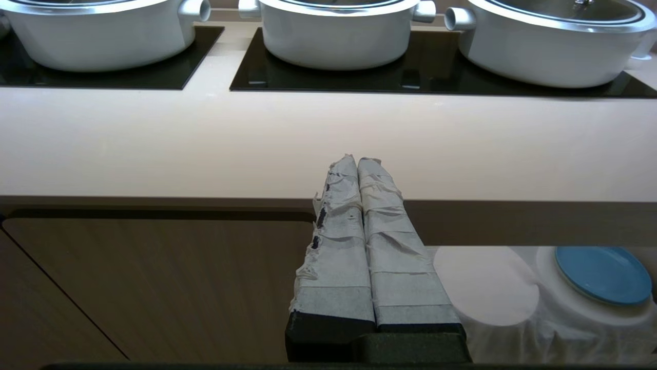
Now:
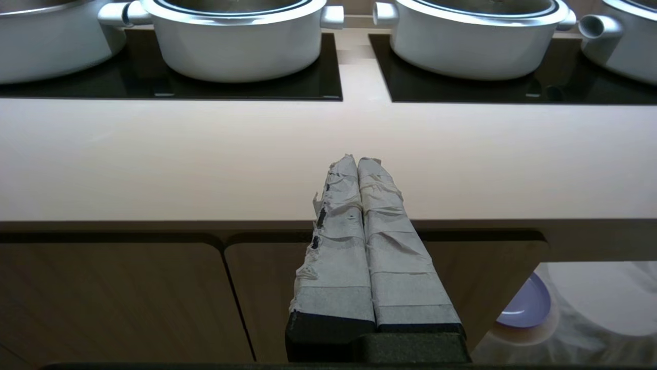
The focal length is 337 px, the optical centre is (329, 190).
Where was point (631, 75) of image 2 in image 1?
[486, 67]
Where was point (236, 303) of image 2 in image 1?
[47, 281]
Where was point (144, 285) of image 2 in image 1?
out of view
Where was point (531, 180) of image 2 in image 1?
[309, 164]
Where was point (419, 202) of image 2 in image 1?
[181, 183]
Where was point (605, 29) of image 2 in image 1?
[457, 20]
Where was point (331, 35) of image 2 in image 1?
[221, 29]
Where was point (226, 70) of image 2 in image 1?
[72, 60]
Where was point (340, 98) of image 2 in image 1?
[181, 88]
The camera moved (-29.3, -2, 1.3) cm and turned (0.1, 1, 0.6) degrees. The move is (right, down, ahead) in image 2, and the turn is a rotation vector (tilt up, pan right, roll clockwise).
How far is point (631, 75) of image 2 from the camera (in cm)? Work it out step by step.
In image 1: (486, 67)
Lens distortion: small
Corrected for the turn = (486, 67) rotated by (-0.1, -1, -0.6) degrees = (478, 67)
Disparity in x = 478 - 631 = -153 px
Pixels from centre = 478 - 329 = 149 px
Depth = (focal length · move right - pixels from centre · move ahead) / disparity = (337 · (-29.3) - 149 · 1.3) / (-153) = (-9874.1 - 193.7) / (-153) = -10067.8 / (-153) = 65.8 cm
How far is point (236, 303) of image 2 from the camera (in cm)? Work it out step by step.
In image 1: (47, 281)
Lens distortion: small
Corrected for the turn = (47, 281) rotated by (-0.1, -1, -0.6) degrees = (38, 286)
Disparity in x = 38 - 236 = -198 px
Pixels from centre = 38 - 329 = -291 px
Depth = (focal length · move right - pixels from centre · move ahead) / disparity = (337 · (-29.3) - (-291) · 1.3) / (-198) = (-9874.1 - (-378.3)) / (-198) = -9495.8 / (-198) = 48.0 cm
